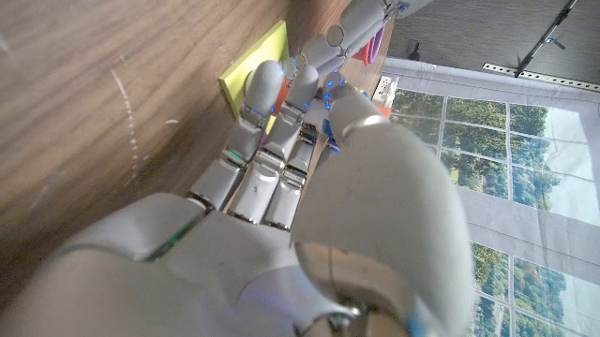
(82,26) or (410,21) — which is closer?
(82,26)

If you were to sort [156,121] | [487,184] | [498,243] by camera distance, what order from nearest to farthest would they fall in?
[156,121] → [498,243] → [487,184]

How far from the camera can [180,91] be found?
11.6 cm

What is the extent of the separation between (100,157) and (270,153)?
2.94 inches

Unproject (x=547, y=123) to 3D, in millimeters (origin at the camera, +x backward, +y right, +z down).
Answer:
(-725, 848, -169)

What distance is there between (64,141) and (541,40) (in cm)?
243.6

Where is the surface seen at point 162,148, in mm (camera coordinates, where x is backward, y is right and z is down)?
(-116, -78, -14)

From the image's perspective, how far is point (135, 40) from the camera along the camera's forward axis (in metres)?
0.091

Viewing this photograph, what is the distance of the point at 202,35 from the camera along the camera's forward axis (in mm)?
118

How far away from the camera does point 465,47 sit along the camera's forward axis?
5.674 feet

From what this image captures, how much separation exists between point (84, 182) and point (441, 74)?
3.609 ft

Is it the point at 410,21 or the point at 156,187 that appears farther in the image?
the point at 410,21

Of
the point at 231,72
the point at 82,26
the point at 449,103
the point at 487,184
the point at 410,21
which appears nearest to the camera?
the point at 82,26

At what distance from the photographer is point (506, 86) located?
81.1 centimetres

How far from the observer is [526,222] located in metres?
0.584

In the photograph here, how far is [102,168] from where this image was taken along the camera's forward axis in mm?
94

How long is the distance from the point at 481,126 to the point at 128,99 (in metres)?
0.991

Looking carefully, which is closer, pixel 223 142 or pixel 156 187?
pixel 156 187

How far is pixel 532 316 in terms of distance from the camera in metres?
0.488

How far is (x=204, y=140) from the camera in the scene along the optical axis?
142 millimetres

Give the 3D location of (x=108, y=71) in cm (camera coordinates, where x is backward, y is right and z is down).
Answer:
(-8.6, -8.0, -3.9)

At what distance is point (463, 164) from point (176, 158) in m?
0.833

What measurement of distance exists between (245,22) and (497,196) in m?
0.805
